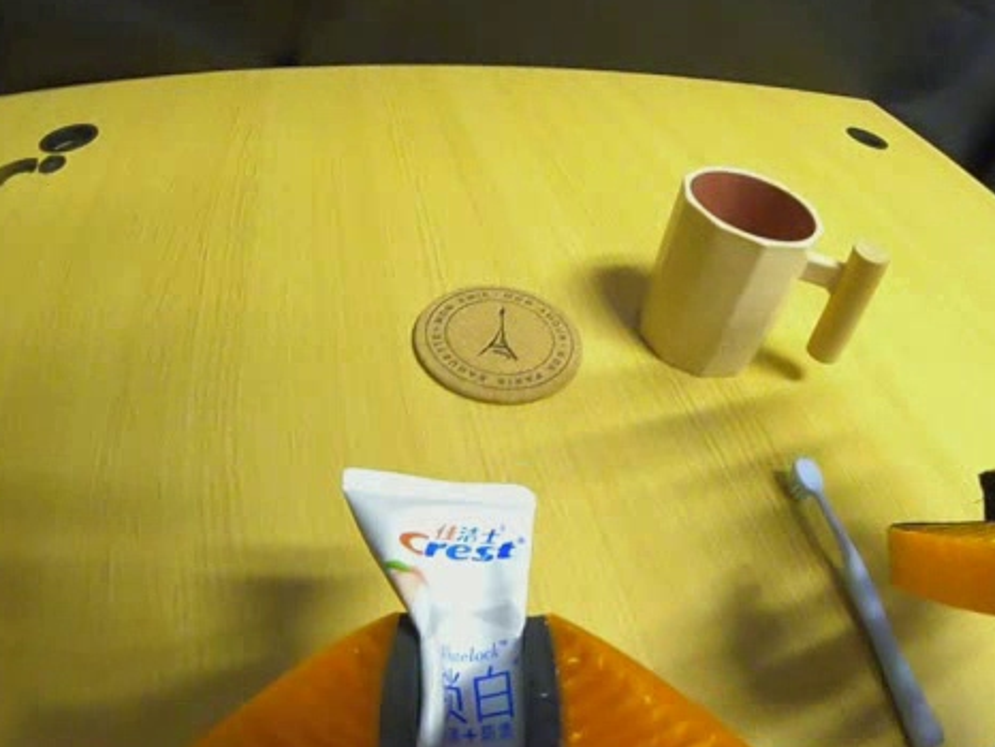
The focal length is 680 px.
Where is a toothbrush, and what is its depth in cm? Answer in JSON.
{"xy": [810, 474], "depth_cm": 30.1}
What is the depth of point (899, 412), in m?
0.361
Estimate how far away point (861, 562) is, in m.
0.272
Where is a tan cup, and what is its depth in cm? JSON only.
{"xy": [733, 261], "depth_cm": 31.4}
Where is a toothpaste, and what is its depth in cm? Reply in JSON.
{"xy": [449, 528], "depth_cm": 13.8}
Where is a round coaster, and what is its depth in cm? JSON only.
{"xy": [496, 340], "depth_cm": 36.2}
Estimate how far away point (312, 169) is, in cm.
47.6
